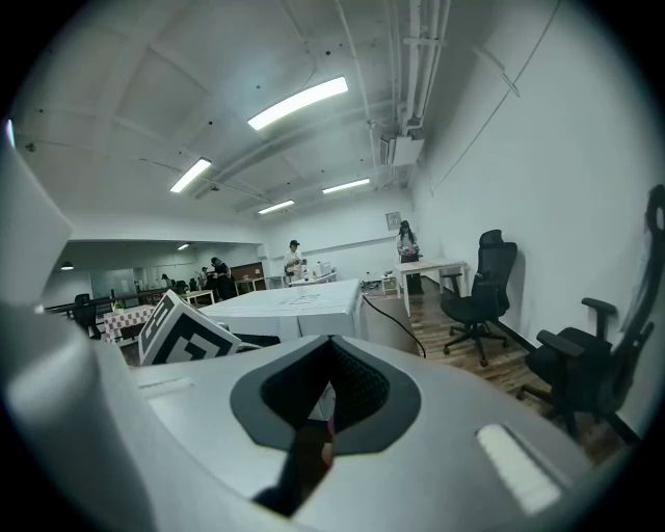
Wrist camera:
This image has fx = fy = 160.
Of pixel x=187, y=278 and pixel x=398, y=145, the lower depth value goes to pixel x=398, y=145.
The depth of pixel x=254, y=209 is 5.21 metres.
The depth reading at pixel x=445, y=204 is 2.38 metres.
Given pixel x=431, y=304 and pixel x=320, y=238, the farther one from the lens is pixel x=320, y=238.
